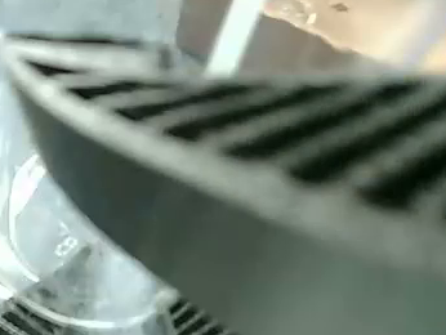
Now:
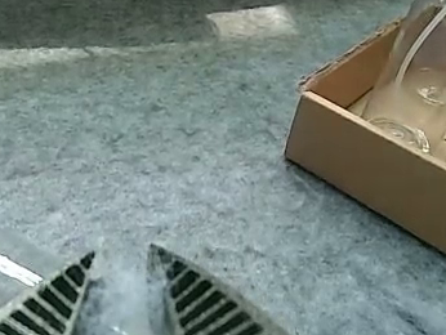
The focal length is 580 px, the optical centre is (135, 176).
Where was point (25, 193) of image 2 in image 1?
out of view
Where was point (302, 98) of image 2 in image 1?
out of view
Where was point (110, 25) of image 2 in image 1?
out of view
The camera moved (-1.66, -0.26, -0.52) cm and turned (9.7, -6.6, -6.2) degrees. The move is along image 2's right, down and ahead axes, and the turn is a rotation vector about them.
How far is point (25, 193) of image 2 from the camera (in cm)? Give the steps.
Same point in image 1: out of view, so can't triangulate
Depth by eye ≈ 27.3 cm
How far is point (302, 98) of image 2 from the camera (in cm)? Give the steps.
Same point in image 1: out of view, so can't triangulate
Depth by eye ≈ 27.4 cm
